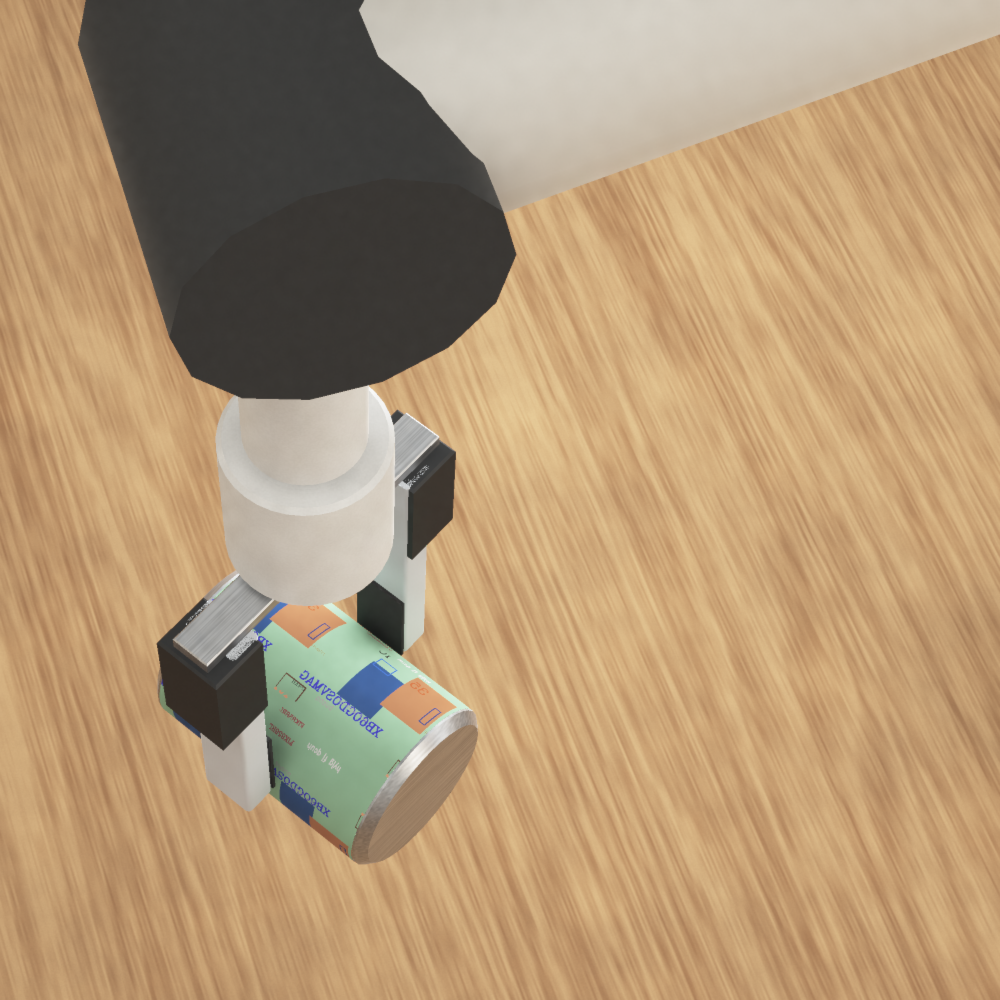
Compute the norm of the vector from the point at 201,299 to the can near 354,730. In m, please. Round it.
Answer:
0.33 m
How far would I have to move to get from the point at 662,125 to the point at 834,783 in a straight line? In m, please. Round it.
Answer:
0.69 m
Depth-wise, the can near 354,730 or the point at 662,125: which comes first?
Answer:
the point at 662,125
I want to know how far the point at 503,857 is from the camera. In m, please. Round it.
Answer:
1.28 m
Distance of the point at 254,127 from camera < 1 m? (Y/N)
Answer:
Y
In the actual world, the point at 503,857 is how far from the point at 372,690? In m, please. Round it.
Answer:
0.34 m
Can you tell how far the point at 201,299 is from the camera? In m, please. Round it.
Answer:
0.65 m
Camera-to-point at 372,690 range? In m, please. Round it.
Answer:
0.96 m
